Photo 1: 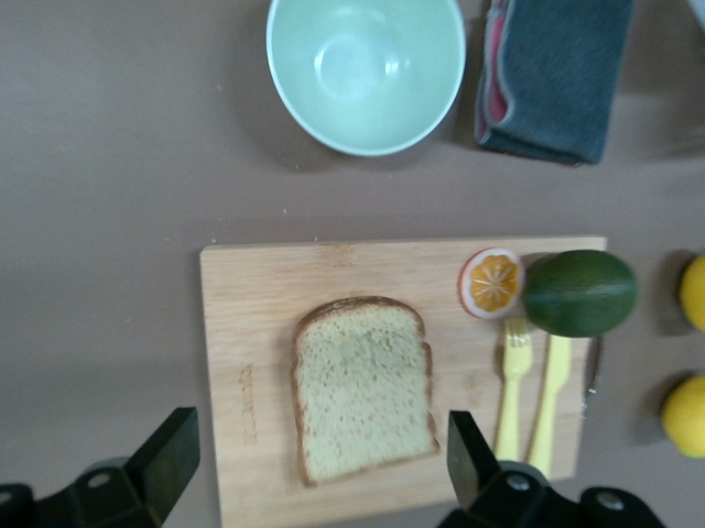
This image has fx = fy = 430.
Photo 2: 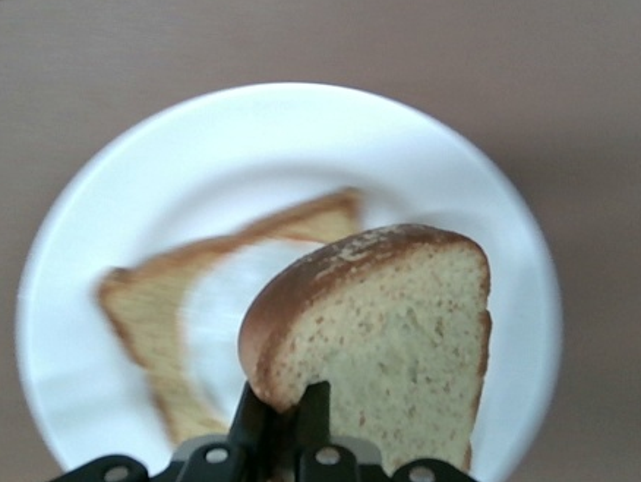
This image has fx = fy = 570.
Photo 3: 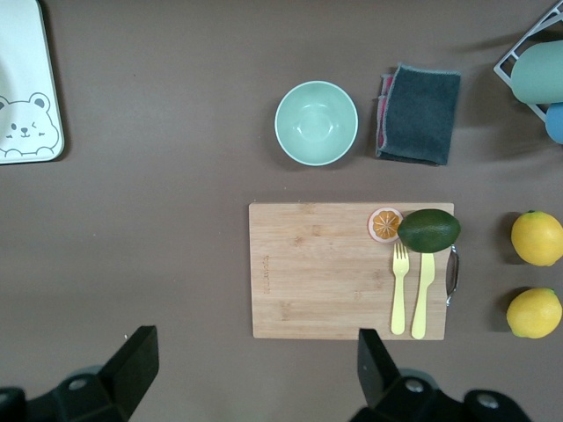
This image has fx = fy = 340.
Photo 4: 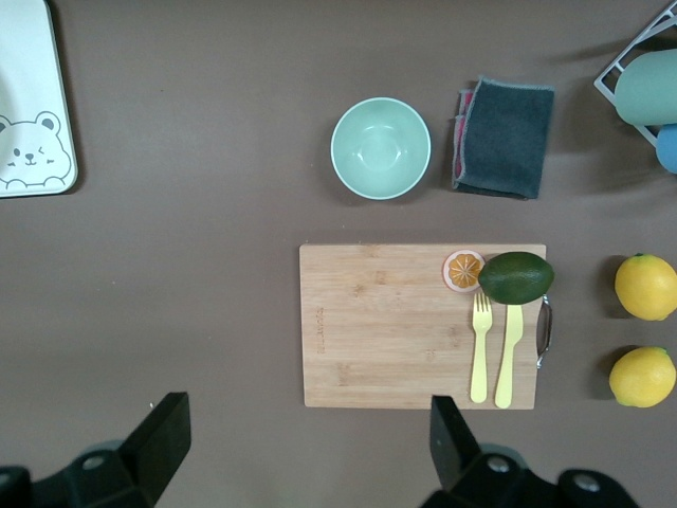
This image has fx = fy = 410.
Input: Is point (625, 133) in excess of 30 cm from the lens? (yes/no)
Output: Yes
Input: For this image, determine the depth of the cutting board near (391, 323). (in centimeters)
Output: 57.0
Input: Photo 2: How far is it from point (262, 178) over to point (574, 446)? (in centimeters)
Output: 21.8
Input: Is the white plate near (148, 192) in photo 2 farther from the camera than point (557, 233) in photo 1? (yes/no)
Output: No
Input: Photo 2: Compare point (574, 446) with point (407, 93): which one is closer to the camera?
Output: point (407, 93)
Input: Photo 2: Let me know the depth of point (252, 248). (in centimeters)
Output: 24.8
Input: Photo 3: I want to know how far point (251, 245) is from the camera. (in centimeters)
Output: 57.3
